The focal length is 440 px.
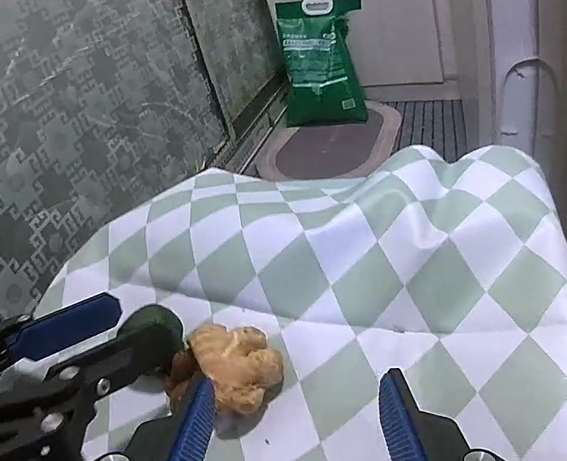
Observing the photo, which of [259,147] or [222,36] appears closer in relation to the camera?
[222,36]

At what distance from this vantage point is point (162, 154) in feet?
2.915

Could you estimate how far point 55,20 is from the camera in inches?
23.20

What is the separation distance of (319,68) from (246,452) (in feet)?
4.234

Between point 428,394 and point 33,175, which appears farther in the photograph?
point 33,175

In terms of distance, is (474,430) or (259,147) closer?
(474,430)

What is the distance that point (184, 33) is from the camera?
937mm

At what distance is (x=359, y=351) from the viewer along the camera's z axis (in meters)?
0.172

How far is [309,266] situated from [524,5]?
1.386 feet

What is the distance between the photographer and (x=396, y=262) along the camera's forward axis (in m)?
0.187

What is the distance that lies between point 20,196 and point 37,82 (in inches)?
7.10

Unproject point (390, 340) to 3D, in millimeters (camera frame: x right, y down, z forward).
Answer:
(44, 45, 171)

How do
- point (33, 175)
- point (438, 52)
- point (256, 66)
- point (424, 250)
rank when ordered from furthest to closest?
point (256, 66) → point (438, 52) → point (33, 175) → point (424, 250)

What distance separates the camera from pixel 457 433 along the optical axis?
8.4 cm

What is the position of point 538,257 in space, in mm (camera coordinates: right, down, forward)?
(109, 10, 164)

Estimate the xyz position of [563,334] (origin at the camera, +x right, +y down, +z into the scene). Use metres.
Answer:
(0.102, 0.036, 0.132)

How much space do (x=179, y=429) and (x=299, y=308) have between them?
114 mm

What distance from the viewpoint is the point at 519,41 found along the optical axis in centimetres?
42.0

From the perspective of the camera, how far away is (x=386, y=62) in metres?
1.330

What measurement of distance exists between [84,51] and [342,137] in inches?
31.71

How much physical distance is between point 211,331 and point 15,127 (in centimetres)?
55.2

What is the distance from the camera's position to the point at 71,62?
0.635m

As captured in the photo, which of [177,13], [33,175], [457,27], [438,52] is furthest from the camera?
[438,52]
